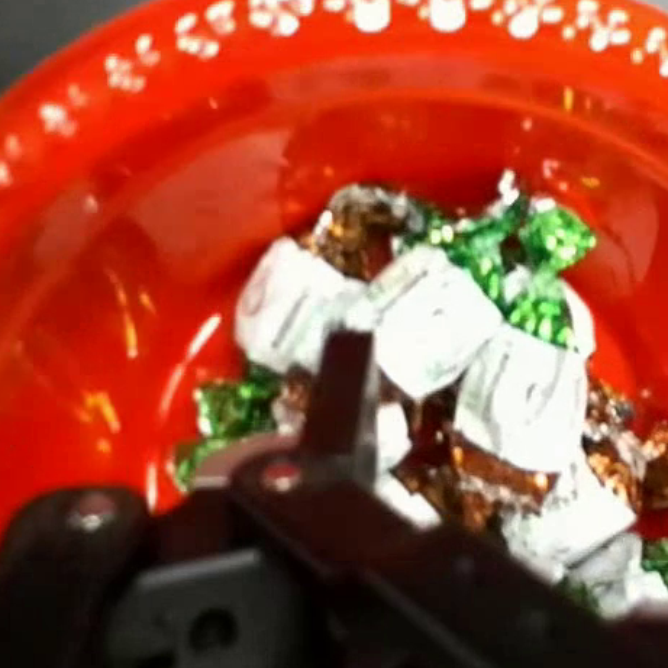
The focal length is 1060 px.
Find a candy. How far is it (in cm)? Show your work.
Pixel: (299, 296)
Edge pixels: (259, 363), (322, 259)
Apparent span = √((322 - 259)² + (363 - 259)²) = 122 px
Physical span ≈ 2.1 cm
Distance = focal length × physical span / apparent span = 1060 × 2.1 / 122 = 18.2 cm
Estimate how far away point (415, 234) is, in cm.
18.8
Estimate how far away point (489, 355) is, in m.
0.183
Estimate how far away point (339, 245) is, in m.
0.189
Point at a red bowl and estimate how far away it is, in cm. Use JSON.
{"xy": [422, 68], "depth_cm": 15.7}
